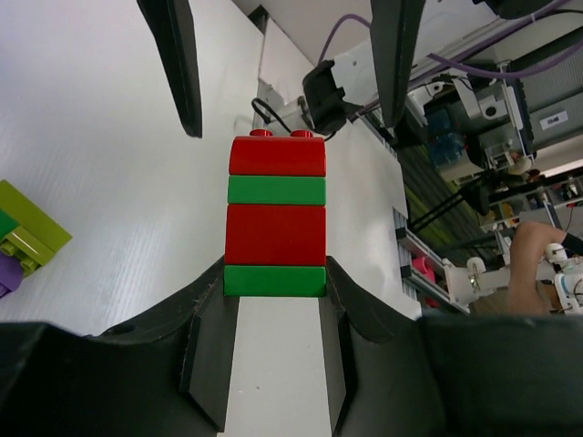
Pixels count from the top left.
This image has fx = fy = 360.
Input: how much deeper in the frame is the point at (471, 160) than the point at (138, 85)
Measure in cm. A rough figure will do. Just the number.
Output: 442
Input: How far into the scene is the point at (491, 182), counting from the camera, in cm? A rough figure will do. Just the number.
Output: 456
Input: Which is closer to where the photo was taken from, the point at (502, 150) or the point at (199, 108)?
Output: point at (199, 108)
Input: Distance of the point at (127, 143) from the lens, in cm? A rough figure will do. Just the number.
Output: 39
